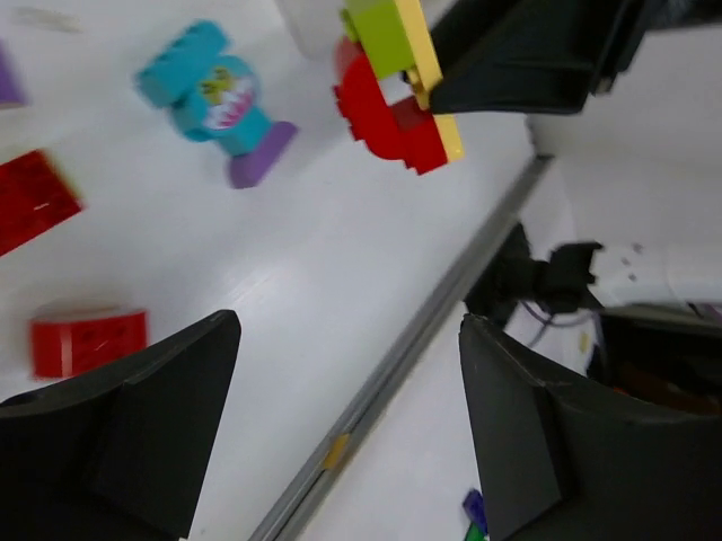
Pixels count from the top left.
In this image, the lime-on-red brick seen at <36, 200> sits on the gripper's left.
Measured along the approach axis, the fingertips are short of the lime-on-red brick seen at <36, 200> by 6 cm.
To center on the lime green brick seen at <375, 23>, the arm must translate right.
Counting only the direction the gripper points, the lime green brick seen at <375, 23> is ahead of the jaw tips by 12 cm.
